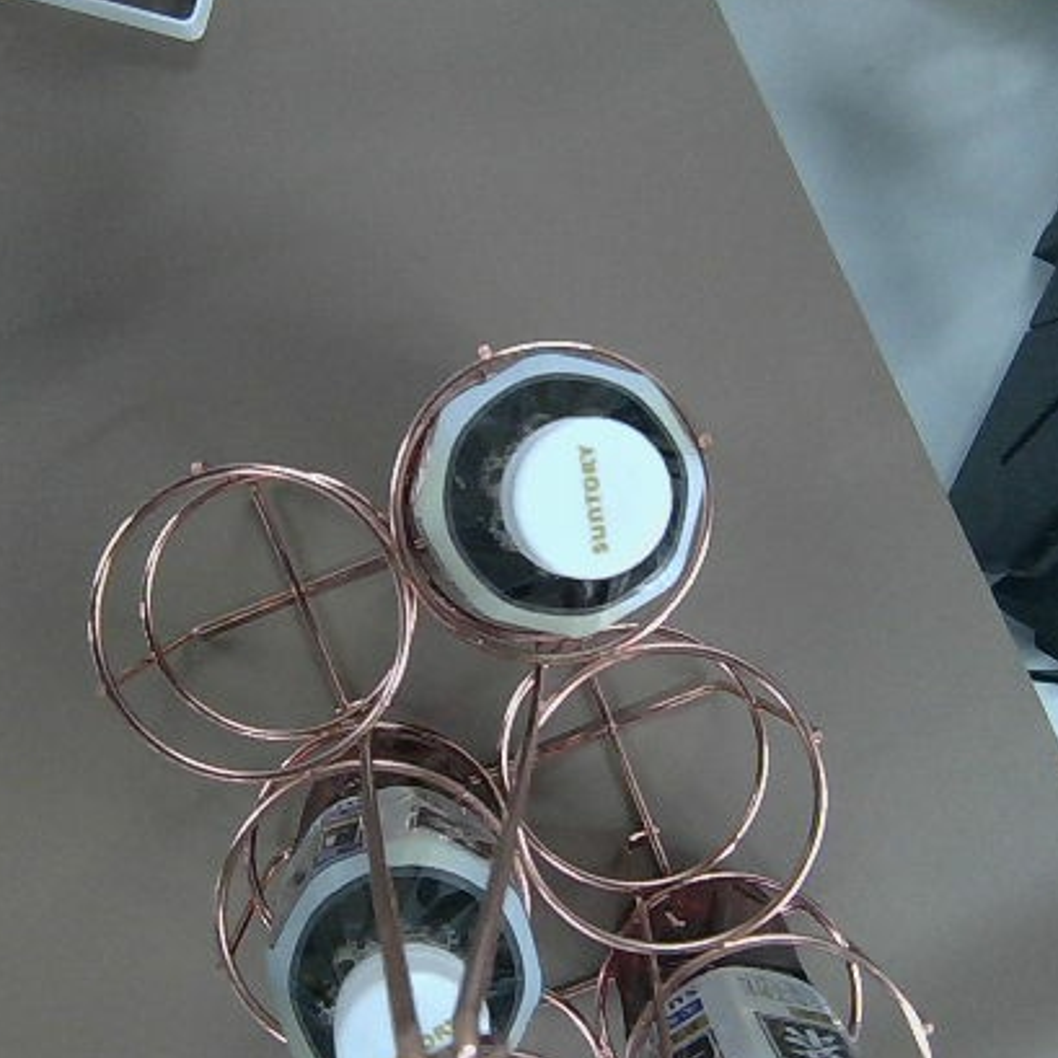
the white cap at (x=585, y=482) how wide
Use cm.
3.7 centimeters
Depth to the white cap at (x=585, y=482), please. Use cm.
Close to 26.1 centimeters.
